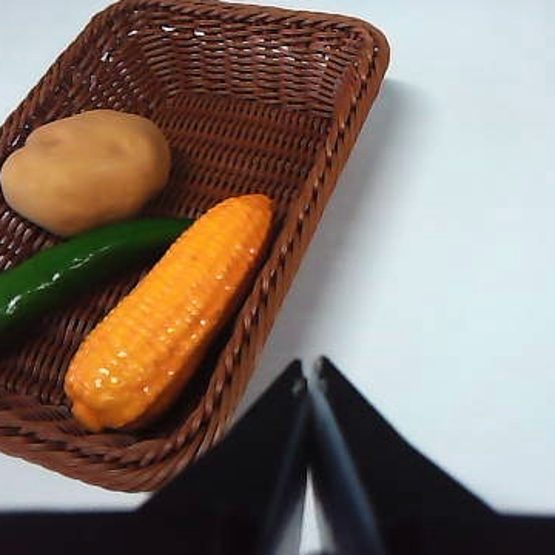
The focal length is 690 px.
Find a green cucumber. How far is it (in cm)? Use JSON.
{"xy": [54, 279], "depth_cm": 35.0}
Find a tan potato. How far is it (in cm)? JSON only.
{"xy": [85, 170], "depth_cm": 35.8}
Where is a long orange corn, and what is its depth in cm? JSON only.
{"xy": [168, 315], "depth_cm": 31.3}
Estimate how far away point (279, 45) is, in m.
0.445
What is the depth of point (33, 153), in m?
0.359
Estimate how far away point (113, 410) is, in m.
0.296
